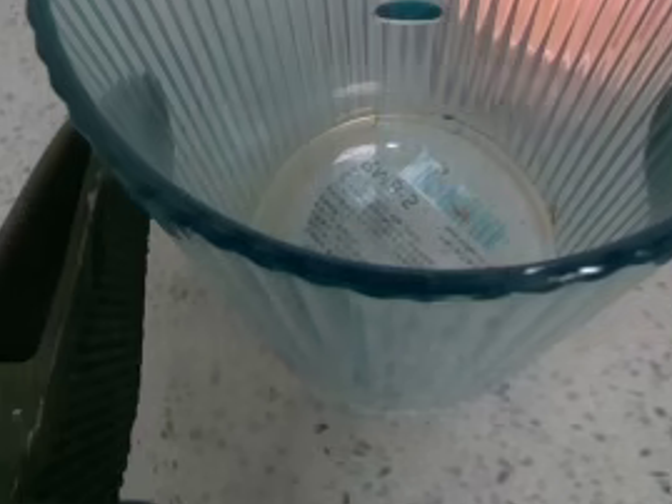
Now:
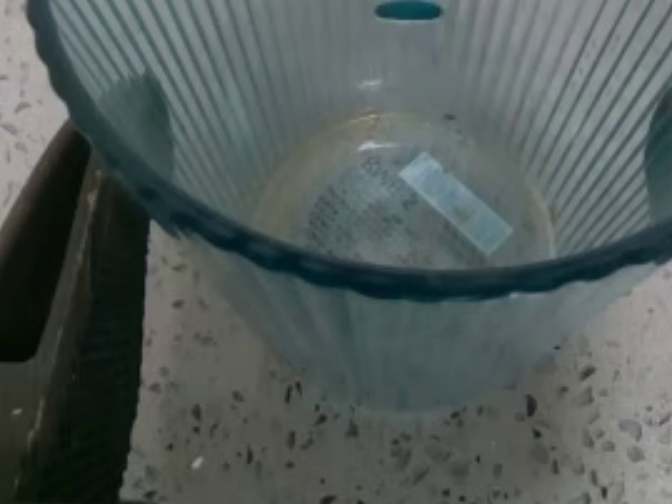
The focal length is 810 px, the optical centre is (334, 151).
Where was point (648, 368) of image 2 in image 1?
[426, 464]
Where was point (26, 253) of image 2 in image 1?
on the gripper
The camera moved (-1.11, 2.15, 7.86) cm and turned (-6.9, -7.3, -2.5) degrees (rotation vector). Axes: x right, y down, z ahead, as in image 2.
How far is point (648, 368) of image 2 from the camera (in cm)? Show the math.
In image 1: (426, 464)
Lens distortion: small
Corrected for the turn = (426, 464) rotated by (6.9, 7.3, 2.5) degrees = (515, 367)
Parallax in x = 515 - 648 = -133 px
Pixels from centre = 515 - 334 = 181 px
Depth = (focal length × move right - pixels from centre × move ahead) / parallax = (810 × (-1.11) - 181 × 7.86) / (-133) = (-899.1 - 1422.66) / (-133) = -2321.76 / (-133) = 17.5 cm
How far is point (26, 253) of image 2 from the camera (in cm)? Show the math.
In image 1: it moves with the camera, so can't triangulate
Estimated depth ≈ 8.9 cm
